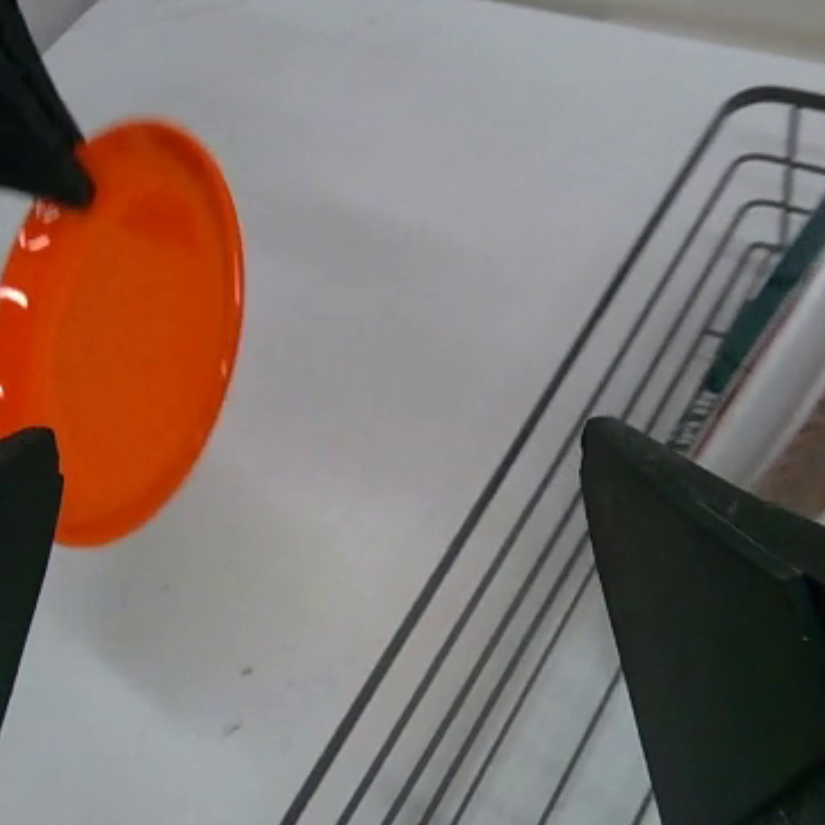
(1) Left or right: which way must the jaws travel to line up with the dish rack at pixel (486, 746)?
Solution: right
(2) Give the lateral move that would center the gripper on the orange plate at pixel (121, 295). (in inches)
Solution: left by 2.9
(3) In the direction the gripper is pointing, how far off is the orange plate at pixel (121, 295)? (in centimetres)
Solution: 13.1
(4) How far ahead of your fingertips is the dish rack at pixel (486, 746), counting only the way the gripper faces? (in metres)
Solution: 0.032
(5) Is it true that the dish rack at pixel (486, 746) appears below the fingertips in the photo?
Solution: yes
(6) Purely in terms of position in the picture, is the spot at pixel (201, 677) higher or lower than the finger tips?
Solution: lower
